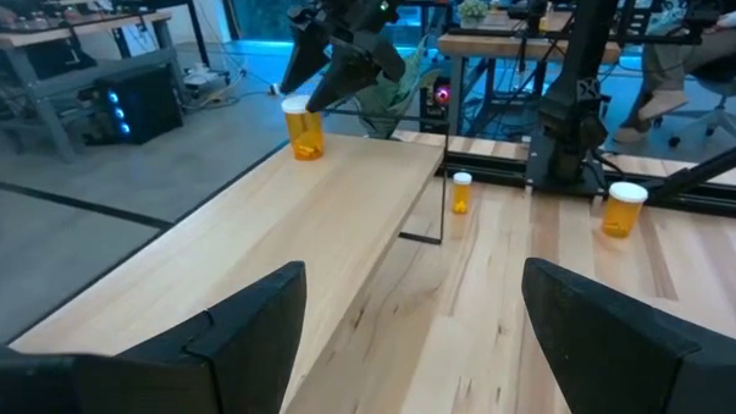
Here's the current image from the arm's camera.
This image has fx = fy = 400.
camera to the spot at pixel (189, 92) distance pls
Close to 3.94 meters.

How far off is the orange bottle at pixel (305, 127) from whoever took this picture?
It's about 0.45 meters away.

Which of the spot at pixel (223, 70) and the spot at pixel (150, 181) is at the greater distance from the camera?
The spot at pixel (223, 70).

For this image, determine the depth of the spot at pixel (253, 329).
Estimated at 0.07 meters.

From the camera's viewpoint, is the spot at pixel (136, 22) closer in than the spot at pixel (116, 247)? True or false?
False.

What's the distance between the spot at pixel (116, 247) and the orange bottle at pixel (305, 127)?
About 2.03 meters.

